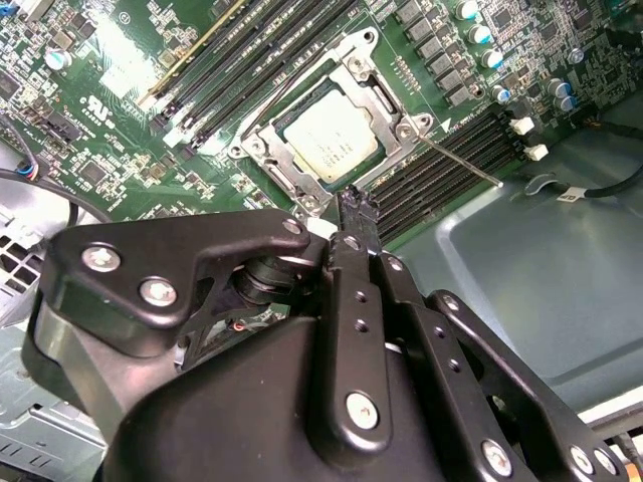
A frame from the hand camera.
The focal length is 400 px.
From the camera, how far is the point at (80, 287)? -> The point at (80, 287) sits about 0.065 m away.
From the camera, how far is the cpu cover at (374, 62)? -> The cpu cover at (374, 62) sits about 0.207 m away.
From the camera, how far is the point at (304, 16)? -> The point at (304, 16) sits about 0.193 m away.
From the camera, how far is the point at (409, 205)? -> The point at (409, 205) sits about 0.253 m away.
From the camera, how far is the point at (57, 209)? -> The point at (57, 209) sits about 0.259 m away.
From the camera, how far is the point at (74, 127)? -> The point at (74, 127) sits about 0.217 m away.
